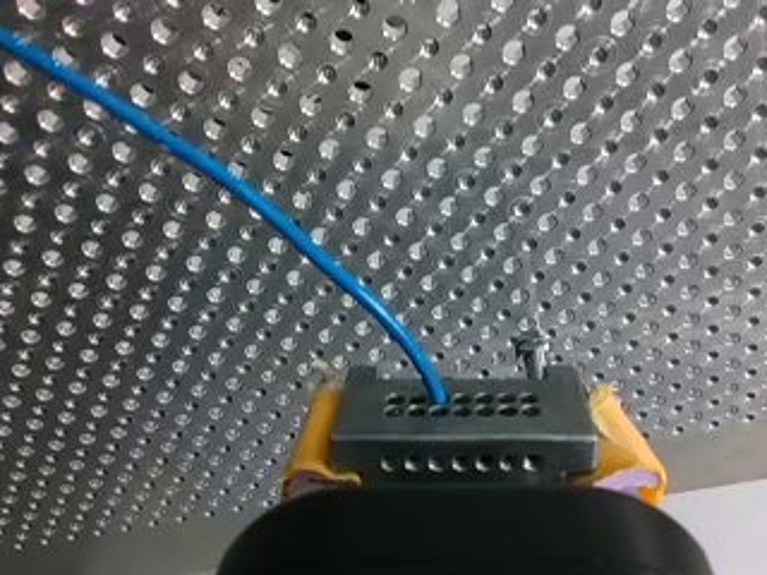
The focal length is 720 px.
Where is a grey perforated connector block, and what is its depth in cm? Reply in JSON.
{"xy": [511, 434], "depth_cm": 10.9}
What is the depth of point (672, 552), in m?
0.080
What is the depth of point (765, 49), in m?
0.272
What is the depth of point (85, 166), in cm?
29.9
